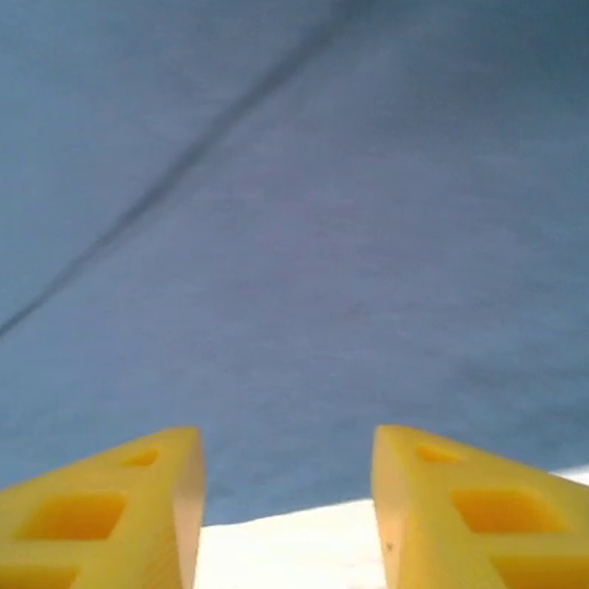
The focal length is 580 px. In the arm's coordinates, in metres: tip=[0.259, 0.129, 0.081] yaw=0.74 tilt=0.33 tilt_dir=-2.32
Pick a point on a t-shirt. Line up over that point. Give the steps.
T-shirt: at (298, 150)
Where the gripper would land: (374, 244)
Offset right in the image: about -0.021 m
Offset up in the image: about 0.025 m
Image right, in the arm's axes = (cos(yaw), sin(yaw)) = (cos(0.74), sin(0.74)) = (0.738, 0.674)
Image up, in the arm's axes = (-sin(yaw), cos(yaw)) = (-0.674, 0.738)
Move = offset right * image right + offset up * image up = -0.021 * (0.738, 0.674) + 0.025 * (-0.674, 0.738) = (-0.032, 0.004) m
New position = tip + move = (0.259, 0.129) + (-0.032, 0.004) = (0.227, 0.133) m
Distance to move = sqrt((-0.032)^2 + 0.004^2) = 0.032 m
Lined up before the move (within 0.02 m)? 0.032 >= 0.02, so no
